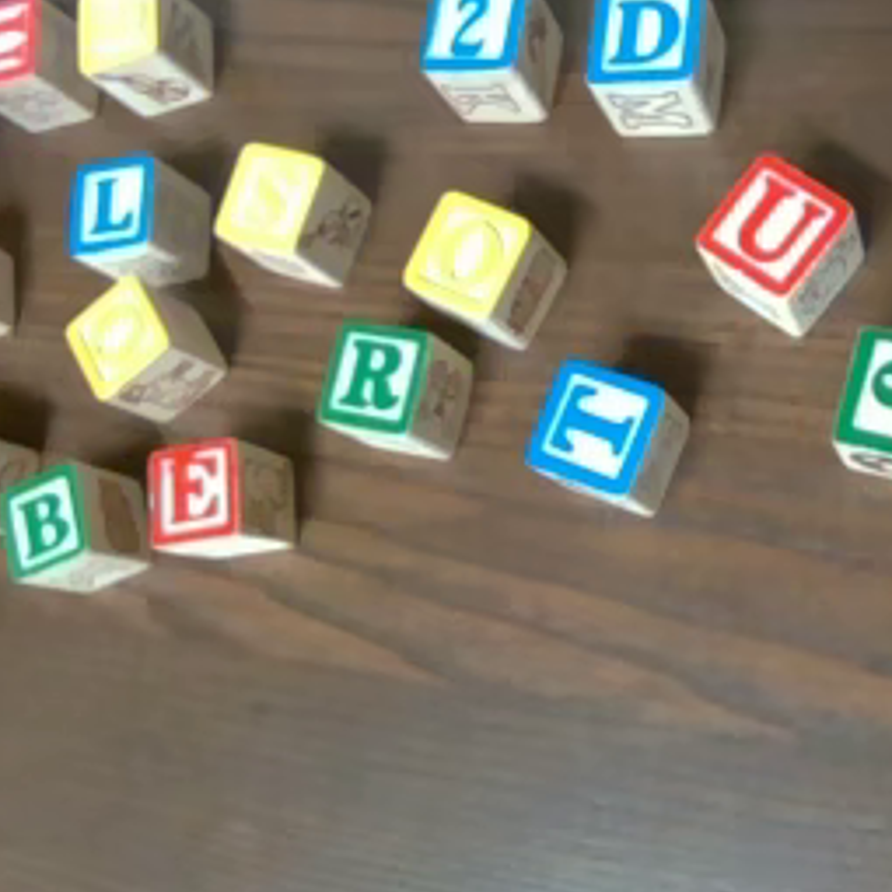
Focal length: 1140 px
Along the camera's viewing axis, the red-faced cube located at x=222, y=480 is 0.325 m out.
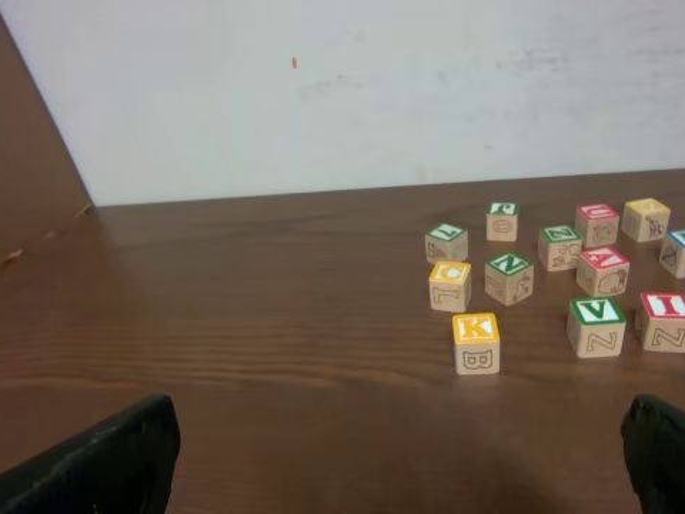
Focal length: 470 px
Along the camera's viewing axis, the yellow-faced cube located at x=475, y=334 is 0.313 m out.
